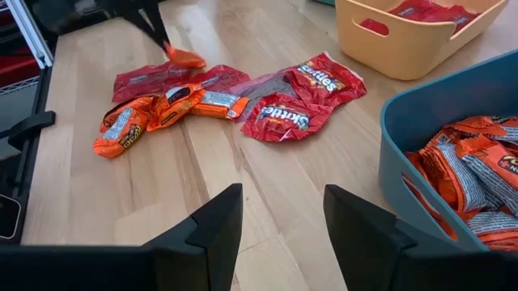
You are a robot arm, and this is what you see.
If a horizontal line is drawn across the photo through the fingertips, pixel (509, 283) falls below it.
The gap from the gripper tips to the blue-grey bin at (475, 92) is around 0.209 meters.
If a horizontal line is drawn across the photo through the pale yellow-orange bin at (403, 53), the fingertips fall below it.
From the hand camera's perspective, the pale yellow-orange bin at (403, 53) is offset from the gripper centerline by 0.051 meters up.
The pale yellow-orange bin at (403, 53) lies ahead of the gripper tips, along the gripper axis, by 0.193 meters.
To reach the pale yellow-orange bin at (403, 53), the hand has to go right.
